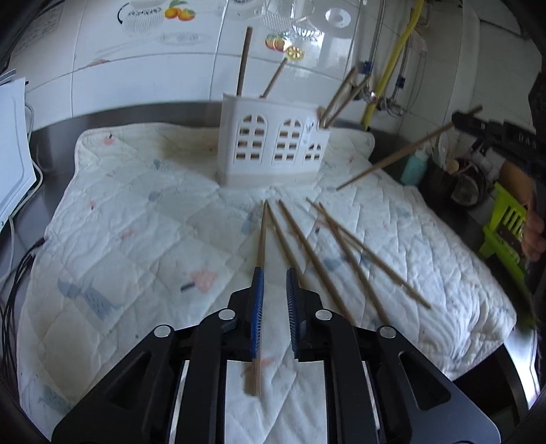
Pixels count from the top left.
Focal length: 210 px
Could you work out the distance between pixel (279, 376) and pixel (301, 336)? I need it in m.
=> 0.096
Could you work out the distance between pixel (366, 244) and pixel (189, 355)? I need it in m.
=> 0.271
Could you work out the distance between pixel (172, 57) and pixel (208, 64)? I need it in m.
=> 0.080
